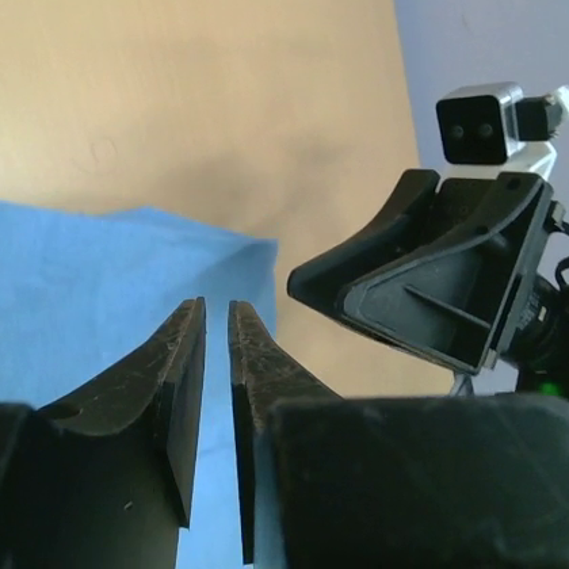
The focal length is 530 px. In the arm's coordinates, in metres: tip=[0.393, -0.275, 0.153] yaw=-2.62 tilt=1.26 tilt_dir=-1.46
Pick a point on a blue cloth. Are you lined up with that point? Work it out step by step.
Blue cloth: pixel (45, 297)
Where the gripper would land if lowered vertically: (7, 321)
Offset right in the picture ≈ 0.016 m
Offset up in the picture ≈ 0.010 m
Picture right, in the arm's axes = (cos(yaw), sin(yaw)) = (cos(-2.62), sin(-2.62)) = (-0.867, -0.498)
Picture up, in the arm's axes = (-sin(yaw), cos(yaw)) = (0.498, -0.867)
Move = offset right × picture right + offset up × picture up = 0.016 × (-0.867, -0.498) + 0.010 × (0.498, -0.867) = (-0.009, -0.017) m
Target = tip + move = (0.393, -0.275) + (-0.009, -0.017) = (0.384, -0.292) m
Length of the move = √((-0.009)² + (-0.017)²) = 0.019 m
Lined up (within 0.02 m)? 0.019 < 0.02, so yes
